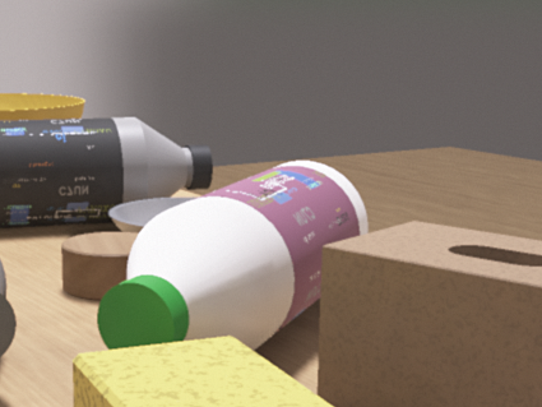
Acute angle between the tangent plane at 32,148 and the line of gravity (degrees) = 35 degrees
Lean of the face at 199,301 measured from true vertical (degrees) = 14 degrees
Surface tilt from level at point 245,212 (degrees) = 26 degrees
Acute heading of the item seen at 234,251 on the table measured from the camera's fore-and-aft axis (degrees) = 20 degrees
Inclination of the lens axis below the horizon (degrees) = 10 degrees
